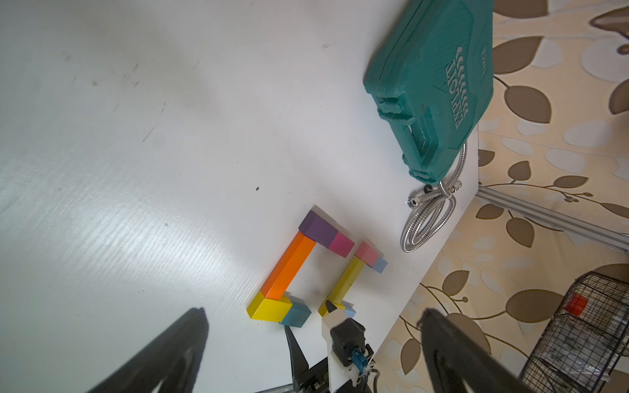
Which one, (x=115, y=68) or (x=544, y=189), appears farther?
(x=544, y=189)

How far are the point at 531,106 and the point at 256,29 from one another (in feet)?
1.92

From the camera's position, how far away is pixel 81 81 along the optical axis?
0.13m

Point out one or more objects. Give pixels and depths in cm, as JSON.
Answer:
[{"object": "light blue block", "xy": [380, 266], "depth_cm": 45.9}, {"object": "purple block", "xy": [318, 229], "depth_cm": 29.0}, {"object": "orange block", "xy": [289, 267], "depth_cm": 28.4}, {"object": "magenta block", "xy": [341, 245], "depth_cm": 33.9}]

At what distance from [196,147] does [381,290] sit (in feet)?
1.77

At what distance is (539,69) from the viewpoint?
40.0 cm

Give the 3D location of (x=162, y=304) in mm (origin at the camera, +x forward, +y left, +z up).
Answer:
(211, 146, -99)

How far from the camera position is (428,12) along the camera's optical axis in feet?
0.74

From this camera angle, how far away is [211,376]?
0.957 feet

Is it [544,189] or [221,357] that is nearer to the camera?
[221,357]

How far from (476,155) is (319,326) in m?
0.60

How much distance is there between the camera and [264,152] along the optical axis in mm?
217

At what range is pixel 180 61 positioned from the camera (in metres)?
0.15

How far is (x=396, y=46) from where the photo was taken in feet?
0.77

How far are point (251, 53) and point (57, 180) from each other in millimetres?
154

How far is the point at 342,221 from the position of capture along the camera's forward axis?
34.1 cm

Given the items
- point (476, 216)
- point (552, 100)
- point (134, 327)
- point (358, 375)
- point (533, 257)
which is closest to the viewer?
point (134, 327)

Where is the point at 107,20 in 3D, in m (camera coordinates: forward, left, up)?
(0.126, 0.119, 0.095)
